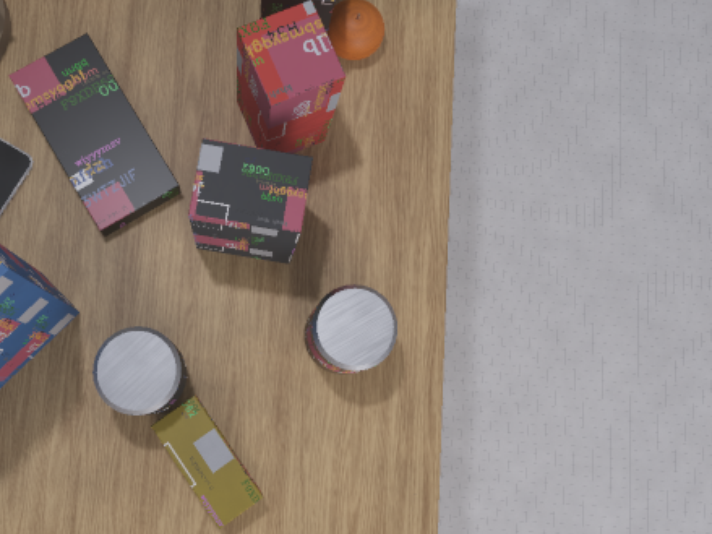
Out of point (132, 354) and point (524, 421), the one further from the camera is point (524, 421).
Between the can seen at (140, 372) and point (258, 366), the distance is 15 centimetres.
The range from the camera to the can seen at (140, 372) is 83 centimetres.
The distance from the camera to point (258, 366) comes out to 95 centimetres.
